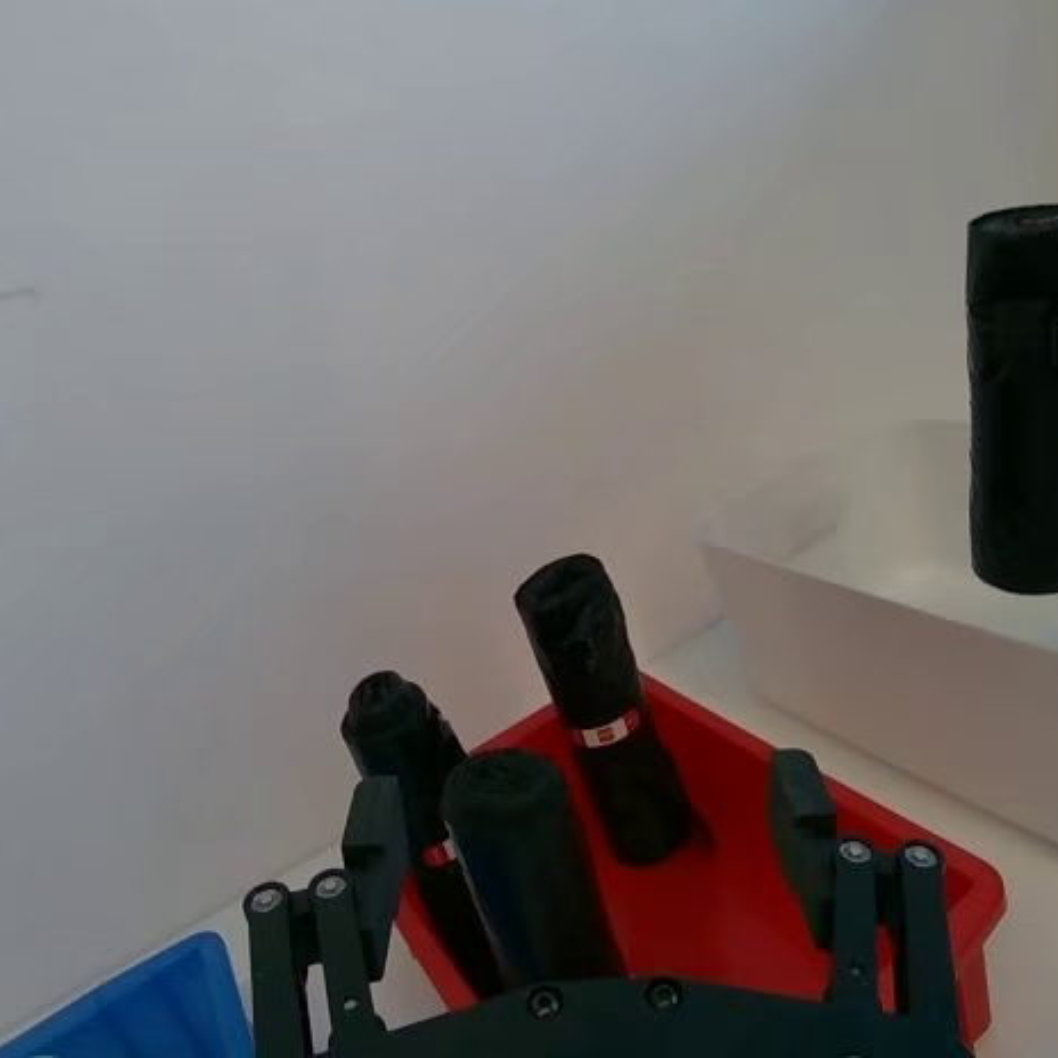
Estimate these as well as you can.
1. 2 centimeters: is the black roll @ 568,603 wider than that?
Yes.
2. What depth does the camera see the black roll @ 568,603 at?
~39.2 centimeters.
